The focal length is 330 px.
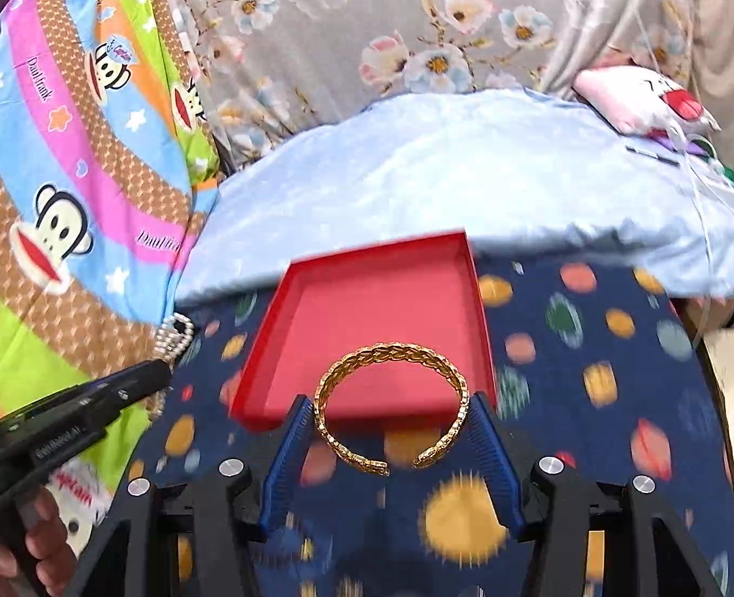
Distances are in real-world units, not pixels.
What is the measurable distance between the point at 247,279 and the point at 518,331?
0.394 metres

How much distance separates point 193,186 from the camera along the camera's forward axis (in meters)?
0.875

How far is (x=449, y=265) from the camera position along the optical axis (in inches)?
16.48

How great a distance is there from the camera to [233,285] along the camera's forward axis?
0.510m

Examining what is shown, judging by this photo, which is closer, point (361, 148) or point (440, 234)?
point (440, 234)

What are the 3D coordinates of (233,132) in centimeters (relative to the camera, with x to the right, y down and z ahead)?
(-50.5, -62.3, 106.8)

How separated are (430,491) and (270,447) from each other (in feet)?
0.646

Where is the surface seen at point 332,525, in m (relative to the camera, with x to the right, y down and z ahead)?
(-0.032, 0.184, 0.227)

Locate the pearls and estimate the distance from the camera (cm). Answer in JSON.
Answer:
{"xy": [174, 333], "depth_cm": 48.1}

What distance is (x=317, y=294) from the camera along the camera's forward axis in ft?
1.514

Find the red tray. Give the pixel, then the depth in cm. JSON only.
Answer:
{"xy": [260, 349], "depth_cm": 35.7}

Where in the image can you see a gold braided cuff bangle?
(392,352)

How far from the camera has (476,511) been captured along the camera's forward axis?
0.667ft

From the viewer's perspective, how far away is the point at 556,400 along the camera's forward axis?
249 mm

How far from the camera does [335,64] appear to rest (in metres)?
0.906

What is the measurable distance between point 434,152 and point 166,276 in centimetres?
61.0

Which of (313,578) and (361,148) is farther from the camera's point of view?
(361,148)

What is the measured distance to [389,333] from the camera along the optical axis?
371 millimetres

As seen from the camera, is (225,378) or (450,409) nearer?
(450,409)

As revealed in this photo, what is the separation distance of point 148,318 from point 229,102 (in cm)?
91.0
